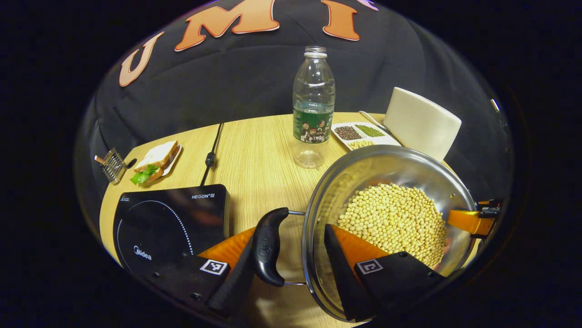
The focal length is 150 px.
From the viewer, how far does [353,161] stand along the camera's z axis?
16.8 cm

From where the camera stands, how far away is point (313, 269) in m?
0.081

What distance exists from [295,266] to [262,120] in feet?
1.330

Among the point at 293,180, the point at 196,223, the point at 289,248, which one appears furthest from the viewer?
the point at 293,180

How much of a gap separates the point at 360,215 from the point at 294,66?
0.467 metres

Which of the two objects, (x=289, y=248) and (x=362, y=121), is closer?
(x=289, y=248)

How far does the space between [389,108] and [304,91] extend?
0.347 meters

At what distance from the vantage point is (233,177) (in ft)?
0.767

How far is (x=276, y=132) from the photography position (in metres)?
0.344

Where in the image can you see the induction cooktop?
(168, 222)

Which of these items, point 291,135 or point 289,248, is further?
point 291,135

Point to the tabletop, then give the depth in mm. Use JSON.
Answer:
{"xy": [259, 155], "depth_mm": 277}

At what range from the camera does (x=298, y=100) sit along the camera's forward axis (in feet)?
0.572

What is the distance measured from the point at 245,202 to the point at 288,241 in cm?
8.6

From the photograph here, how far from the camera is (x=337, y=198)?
0.174 metres

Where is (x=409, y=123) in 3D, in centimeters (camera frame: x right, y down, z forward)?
(30.7, -12.3, 26.6)

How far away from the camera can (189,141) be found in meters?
0.337

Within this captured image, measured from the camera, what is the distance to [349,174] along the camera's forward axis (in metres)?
0.175

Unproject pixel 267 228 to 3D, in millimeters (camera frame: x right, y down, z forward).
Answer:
(-20, 61, 112)
